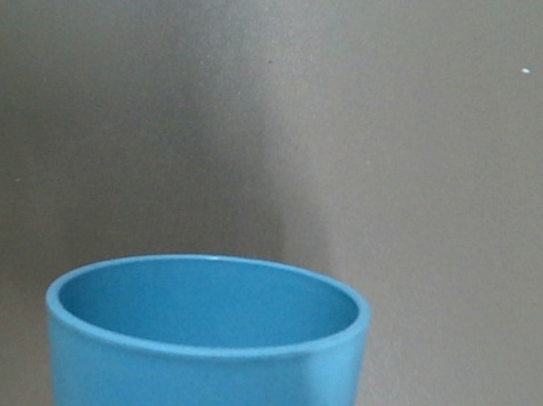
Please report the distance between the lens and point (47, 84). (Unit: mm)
201mm

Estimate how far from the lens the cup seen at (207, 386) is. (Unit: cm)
10cm

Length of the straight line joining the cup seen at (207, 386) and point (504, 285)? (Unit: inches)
6in

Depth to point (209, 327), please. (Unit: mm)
162mm

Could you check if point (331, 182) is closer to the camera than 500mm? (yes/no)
yes

